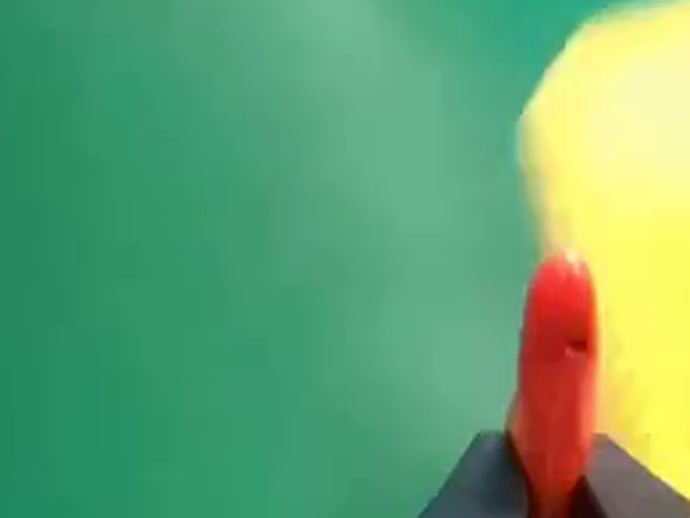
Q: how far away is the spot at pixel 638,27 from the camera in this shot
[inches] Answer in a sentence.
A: Relative to the camera, the spot at pixel 638,27 sits at a depth of 8.7 in.
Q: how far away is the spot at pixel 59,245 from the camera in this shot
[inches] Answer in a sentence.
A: Relative to the camera, the spot at pixel 59,245 sits at a depth of 10.3 in.
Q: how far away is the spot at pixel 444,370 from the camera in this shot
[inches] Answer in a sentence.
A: Relative to the camera, the spot at pixel 444,370 sits at a depth of 8.5 in.
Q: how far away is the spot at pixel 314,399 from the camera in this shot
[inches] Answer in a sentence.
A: Relative to the camera, the spot at pixel 314,399 sits at a depth of 8.9 in.
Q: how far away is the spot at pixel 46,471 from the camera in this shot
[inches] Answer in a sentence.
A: Relative to the camera, the spot at pixel 46,471 sits at a depth of 9.6 in.
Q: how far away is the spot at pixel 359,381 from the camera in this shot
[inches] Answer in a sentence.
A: Relative to the camera, the spot at pixel 359,381 sits at a depth of 8.8 in.
